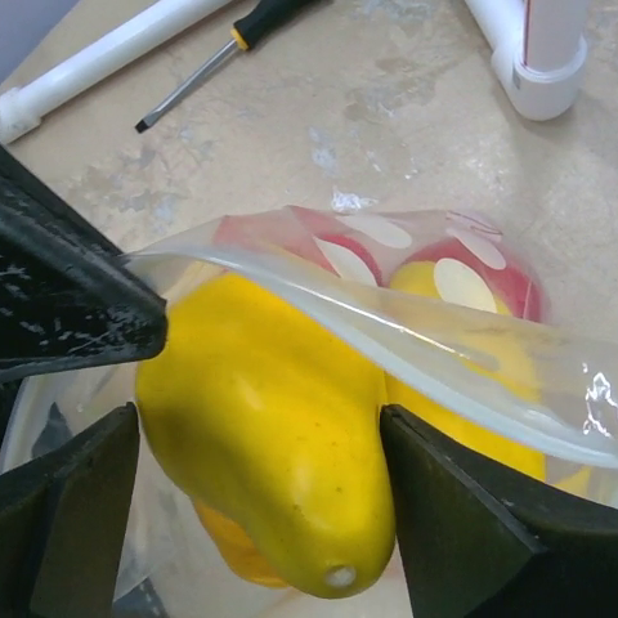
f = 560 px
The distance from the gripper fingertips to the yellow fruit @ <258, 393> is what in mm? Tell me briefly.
The yellow fruit @ <258, 393> lies roughly 27 mm from the fingertips.
